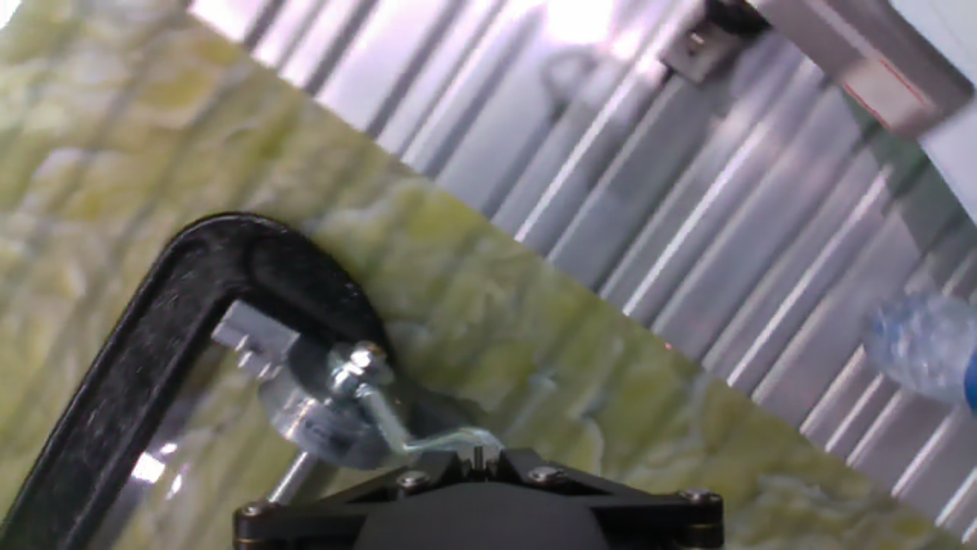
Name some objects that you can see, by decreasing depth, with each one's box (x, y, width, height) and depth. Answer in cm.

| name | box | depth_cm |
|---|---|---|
| silver metal bracket | [661, 20, 89, 64] | 37.6 |
| black metal clamp | [0, 212, 392, 338] | 36.4 |
| clear plastic bottle | [864, 293, 113, 116] | 36.2 |

